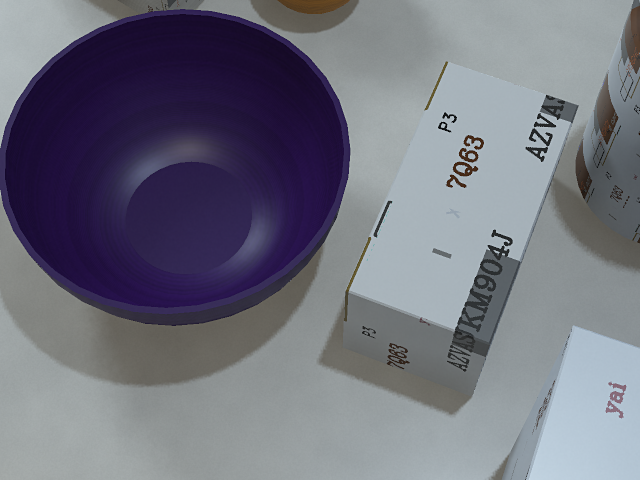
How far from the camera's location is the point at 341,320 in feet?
1.95

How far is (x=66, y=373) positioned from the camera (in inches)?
22.89

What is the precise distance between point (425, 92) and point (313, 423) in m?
0.20

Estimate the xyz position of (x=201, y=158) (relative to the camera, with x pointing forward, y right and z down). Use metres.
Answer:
(0.629, -0.062, -0.043)

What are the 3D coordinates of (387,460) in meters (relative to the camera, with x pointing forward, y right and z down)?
(0.562, 0.032, 0.103)

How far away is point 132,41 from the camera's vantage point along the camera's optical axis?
0.60m

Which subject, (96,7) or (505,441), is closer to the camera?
(505,441)

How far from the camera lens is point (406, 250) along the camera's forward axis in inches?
20.99

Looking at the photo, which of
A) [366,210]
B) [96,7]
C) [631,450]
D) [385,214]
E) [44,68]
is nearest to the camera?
[631,450]

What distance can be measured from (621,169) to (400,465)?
17.3cm

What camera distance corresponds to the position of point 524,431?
503 mm

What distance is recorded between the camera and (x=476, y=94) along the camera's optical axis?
56.9 centimetres

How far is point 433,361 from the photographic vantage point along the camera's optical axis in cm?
55.5

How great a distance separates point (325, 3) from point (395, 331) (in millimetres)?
200

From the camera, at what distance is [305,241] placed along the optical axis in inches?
22.82

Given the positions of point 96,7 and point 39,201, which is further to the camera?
point 96,7

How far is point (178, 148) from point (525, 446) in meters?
0.26
